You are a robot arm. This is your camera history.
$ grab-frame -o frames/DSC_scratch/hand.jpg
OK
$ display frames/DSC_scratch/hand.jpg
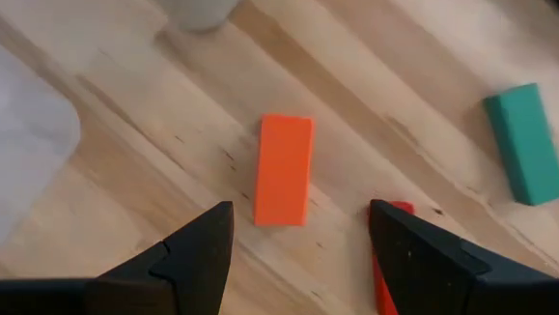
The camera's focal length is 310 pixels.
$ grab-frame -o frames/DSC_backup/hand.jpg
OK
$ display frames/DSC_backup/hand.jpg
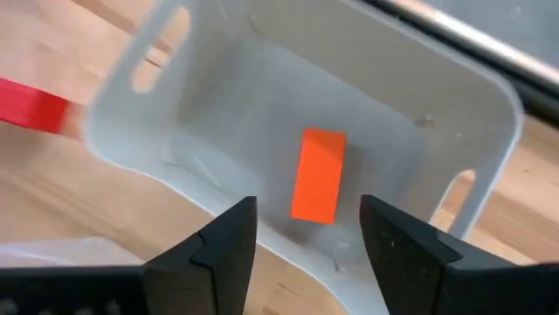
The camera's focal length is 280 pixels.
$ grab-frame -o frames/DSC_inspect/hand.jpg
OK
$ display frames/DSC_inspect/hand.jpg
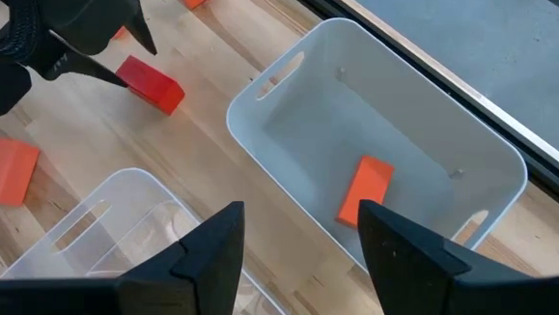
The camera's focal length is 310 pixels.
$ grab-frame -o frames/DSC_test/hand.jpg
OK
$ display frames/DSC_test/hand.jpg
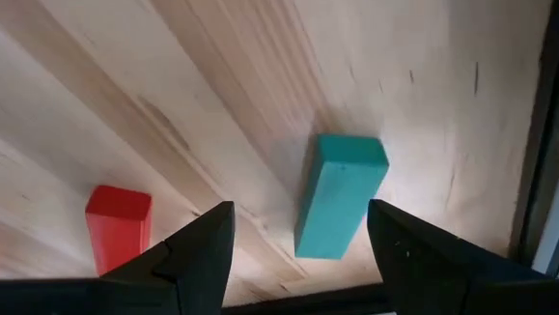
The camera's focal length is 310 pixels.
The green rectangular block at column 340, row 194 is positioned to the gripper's right.
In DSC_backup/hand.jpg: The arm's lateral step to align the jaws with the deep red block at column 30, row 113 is 0.196m to the left.
